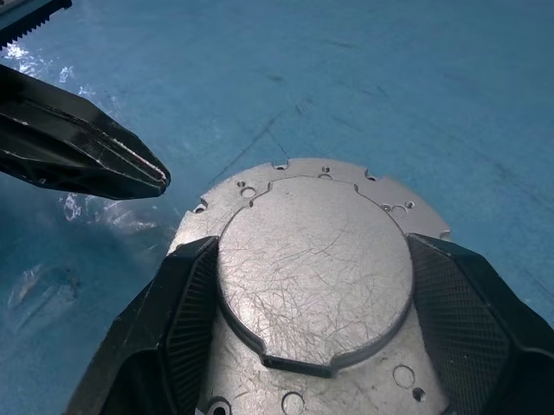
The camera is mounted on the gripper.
Question: Depth check: which is nearer the camera, the point at column 73, row 246 or the lid at column 313, row 269?
Answer: The lid at column 313, row 269 sits closer.

Question: What's the range from the camera to the point at column 169, row 353? Round it.
Answer: Maybe 6 centimeters.

Question: What depth would a depth sensor at the camera report for the point at column 88, row 223? Round it.
Answer: 16 centimeters or so.

Question: The point at column 477, row 296 — depth? Round it.
Answer: I'd estimate 7 centimeters.

